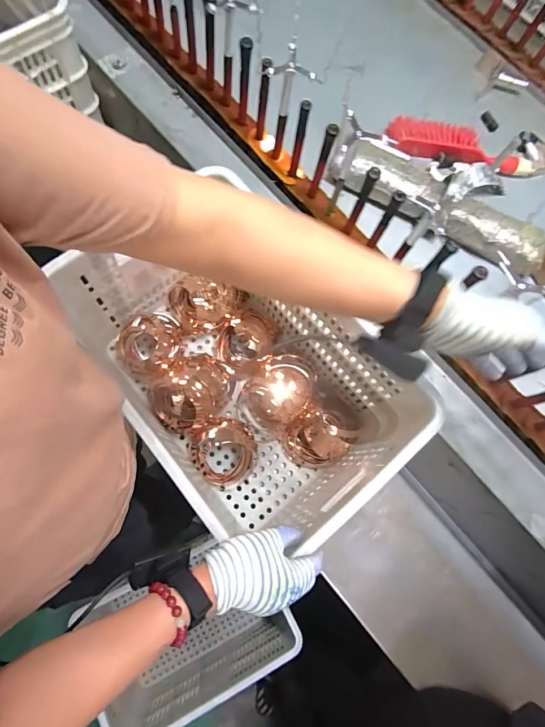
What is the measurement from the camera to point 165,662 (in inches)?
40.56

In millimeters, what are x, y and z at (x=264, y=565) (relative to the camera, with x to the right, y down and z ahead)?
(-10, 231, 418)

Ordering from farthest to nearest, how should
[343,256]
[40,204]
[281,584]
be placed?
[281,584] → [343,256] → [40,204]

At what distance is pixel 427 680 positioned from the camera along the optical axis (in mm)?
639

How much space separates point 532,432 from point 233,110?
2.558ft

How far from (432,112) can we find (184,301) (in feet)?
2.341

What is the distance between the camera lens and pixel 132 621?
33.6cm

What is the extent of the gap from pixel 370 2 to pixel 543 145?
577 mm

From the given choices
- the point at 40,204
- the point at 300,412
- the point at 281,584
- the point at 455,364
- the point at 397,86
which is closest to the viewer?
the point at 40,204

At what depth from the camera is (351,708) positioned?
76.9 centimetres

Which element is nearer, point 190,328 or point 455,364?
point 455,364

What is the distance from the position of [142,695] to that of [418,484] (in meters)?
0.957

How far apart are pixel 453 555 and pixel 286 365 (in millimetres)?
478

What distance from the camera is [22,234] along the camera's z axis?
8.97 inches

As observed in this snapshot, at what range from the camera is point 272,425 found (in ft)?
2.431

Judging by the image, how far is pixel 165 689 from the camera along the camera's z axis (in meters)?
0.966

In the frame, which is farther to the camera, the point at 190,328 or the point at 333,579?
the point at 190,328

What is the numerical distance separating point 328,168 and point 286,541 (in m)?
0.647

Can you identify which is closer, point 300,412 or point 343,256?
point 343,256

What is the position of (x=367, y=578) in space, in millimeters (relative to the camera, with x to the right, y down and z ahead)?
(174, 401, 692)

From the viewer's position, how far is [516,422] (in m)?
0.633

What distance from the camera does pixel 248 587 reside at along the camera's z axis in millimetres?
405

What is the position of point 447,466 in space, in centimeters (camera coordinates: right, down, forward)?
(29.1, 17.5, 64.2)
